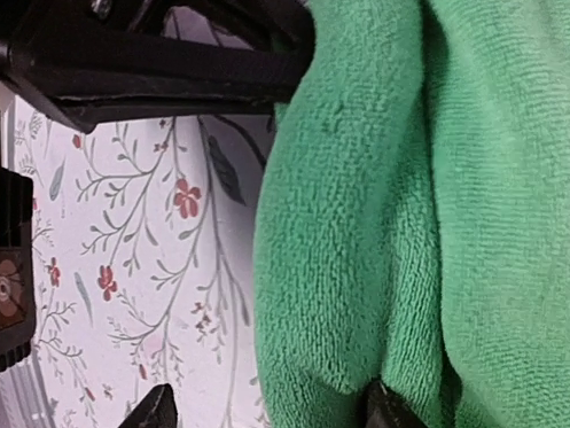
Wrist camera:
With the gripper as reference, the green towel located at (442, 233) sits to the right.
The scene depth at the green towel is 86mm.
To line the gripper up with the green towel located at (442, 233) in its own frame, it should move 41mm to the right and 44mm up.
